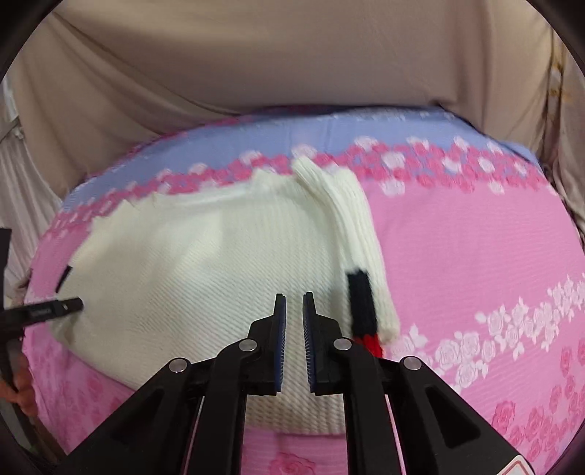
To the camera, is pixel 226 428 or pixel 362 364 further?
pixel 362 364

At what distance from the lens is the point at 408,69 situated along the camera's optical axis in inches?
10.81

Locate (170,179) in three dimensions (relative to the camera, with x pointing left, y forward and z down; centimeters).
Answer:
(21.7, 35.5, -11.4)

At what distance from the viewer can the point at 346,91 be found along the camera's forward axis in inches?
13.98

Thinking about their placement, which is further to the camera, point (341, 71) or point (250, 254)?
point (341, 71)

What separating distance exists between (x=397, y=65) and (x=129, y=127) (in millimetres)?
716

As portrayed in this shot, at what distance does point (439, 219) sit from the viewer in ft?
0.690

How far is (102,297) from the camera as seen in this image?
0.196m

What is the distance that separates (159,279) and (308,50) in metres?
0.409

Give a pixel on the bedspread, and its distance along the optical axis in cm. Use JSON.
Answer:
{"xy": [475, 255], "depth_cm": 17.5}

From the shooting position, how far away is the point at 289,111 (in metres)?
0.430

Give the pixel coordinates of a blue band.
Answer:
[329, 135]

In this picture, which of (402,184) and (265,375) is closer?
(265,375)

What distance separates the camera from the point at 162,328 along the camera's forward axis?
162 mm

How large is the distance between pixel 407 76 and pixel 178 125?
56.3 cm

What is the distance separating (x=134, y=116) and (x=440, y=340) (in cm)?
79.7

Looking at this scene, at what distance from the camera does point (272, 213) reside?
225 millimetres

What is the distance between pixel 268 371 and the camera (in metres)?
0.071

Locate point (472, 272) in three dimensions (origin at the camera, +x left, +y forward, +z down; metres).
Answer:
(-0.176, 0.166, 0.028)

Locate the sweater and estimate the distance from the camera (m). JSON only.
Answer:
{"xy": [204, 263], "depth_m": 0.197}
